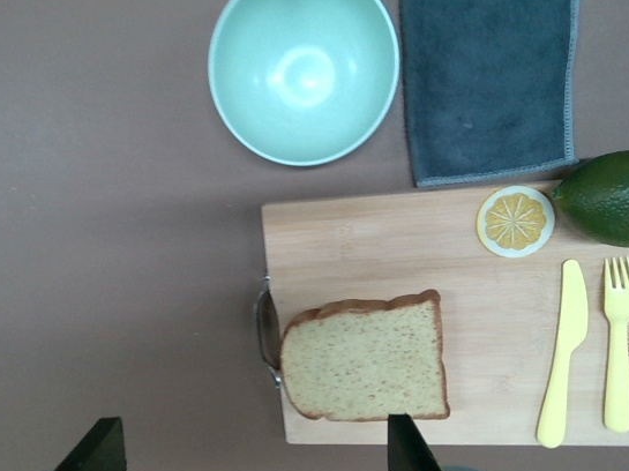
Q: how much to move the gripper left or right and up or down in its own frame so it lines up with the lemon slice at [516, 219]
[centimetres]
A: right 19.6 / up 6.8
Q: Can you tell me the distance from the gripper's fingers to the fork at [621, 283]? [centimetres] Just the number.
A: 34.0
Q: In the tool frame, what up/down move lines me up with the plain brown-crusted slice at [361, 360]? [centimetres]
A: down 5.5
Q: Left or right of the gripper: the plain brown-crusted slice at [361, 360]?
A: right
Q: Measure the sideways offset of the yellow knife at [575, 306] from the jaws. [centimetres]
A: right 25.2
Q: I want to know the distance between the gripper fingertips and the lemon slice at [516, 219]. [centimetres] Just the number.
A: 28.7
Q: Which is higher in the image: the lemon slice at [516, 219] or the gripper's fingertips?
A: the lemon slice at [516, 219]
